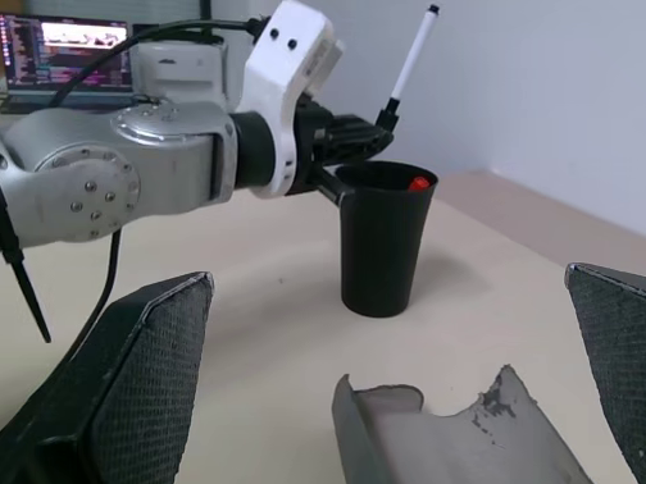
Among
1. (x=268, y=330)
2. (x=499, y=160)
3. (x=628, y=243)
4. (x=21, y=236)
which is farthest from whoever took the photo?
(x=499, y=160)

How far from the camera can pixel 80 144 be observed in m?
0.241

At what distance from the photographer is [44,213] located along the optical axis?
239mm

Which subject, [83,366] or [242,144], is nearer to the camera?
[83,366]

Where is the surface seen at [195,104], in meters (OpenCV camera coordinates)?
(-0.074, -0.080, 0.300)

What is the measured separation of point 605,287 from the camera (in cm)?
8.5

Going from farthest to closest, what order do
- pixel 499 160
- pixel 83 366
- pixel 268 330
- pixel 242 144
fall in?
pixel 499 160, pixel 268 330, pixel 242 144, pixel 83 366

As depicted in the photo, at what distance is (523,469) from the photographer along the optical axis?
0.902 ft

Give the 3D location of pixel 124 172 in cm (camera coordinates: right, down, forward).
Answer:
(-9.9, -3.5, 25.8)

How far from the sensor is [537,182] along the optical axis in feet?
2.546

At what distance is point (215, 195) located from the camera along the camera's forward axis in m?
0.308

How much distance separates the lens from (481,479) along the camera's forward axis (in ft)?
0.889

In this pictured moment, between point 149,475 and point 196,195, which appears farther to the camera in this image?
point 196,195

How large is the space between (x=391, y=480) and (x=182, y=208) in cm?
19.1

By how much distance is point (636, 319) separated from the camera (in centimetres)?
7.6

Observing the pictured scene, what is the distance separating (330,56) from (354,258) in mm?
158

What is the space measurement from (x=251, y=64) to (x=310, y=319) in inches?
8.04

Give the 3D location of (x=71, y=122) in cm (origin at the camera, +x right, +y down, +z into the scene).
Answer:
(-12.2, -5.8, 25.1)

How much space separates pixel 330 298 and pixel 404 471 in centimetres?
19.6

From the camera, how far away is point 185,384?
3.33 inches

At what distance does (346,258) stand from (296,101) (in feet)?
0.469

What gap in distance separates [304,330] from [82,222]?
0.198 metres

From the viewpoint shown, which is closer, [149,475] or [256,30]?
[149,475]
